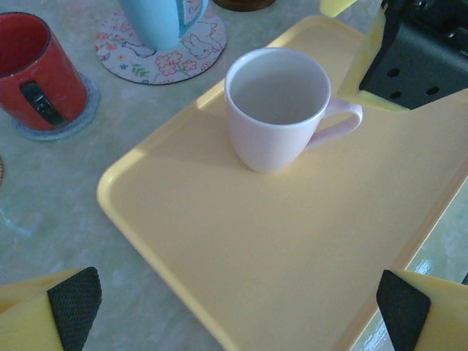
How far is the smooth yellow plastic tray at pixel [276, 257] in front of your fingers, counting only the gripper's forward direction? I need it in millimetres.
125 mm
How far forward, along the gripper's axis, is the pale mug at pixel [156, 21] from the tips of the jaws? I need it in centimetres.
31.3 cm
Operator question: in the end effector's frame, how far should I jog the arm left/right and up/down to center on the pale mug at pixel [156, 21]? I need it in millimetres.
99 mm to the left, then 67 mm up
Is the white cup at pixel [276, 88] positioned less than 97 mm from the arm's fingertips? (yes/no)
no
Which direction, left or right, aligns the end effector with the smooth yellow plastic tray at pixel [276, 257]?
right
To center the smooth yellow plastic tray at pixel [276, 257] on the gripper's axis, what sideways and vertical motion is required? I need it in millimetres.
36 mm to the right, then 122 mm down
